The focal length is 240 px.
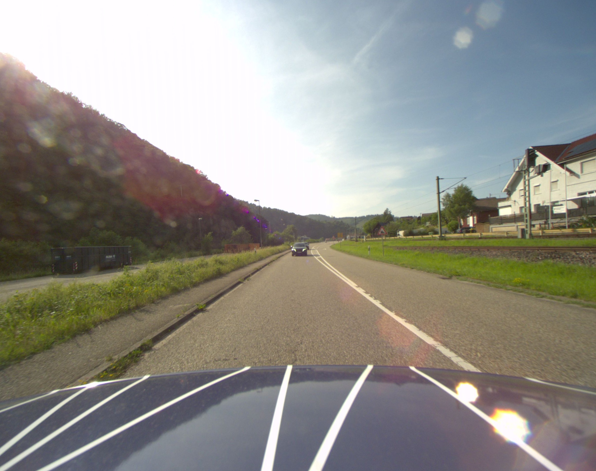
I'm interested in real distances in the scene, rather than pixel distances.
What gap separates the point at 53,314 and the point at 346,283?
8.42m

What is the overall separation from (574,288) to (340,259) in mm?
16478

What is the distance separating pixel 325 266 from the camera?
1643 cm

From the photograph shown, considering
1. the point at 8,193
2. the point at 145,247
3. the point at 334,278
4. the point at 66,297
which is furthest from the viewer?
the point at 8,193

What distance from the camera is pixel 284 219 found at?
2613 inches

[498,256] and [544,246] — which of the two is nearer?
[498,256]

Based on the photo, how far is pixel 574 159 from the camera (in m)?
29.9

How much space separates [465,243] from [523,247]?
697 cm

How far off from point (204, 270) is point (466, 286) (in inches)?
433

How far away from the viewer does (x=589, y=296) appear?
5939 mm

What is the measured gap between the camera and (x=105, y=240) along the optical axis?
3977 cm

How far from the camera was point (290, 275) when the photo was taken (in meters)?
12.4

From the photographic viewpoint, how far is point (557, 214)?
96.5 feet

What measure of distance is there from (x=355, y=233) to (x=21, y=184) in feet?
340

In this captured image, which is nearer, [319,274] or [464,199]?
[319,274]

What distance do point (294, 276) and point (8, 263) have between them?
120ft

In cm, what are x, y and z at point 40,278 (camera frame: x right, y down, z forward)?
(-2254, 378, 1987)

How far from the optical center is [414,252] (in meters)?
20.9

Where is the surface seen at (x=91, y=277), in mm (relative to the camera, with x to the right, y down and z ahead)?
(-17825, 3645, 19714)

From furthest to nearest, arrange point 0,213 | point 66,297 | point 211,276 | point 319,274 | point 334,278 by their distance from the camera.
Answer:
1. point 0,213
2. point 319,274
3. point 334,278
4. point 211,276
5. point 66,297

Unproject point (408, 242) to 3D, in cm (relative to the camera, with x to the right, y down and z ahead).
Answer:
(1597, 115, 3508)

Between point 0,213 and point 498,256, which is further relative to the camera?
point 0,213

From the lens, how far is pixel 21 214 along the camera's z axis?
179ft
